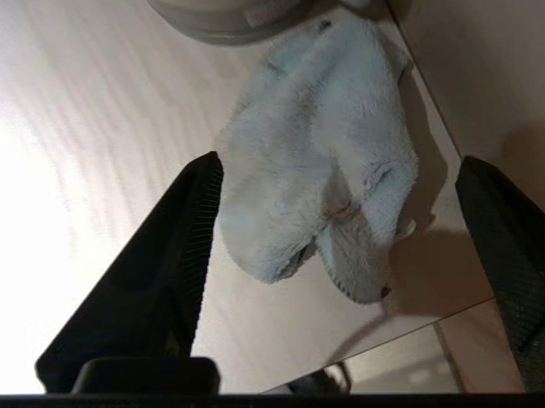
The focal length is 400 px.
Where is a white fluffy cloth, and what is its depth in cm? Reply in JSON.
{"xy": [314, 146], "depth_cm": 22.4}
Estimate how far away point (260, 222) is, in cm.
24.8
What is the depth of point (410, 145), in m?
0.20
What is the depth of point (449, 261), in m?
0.27
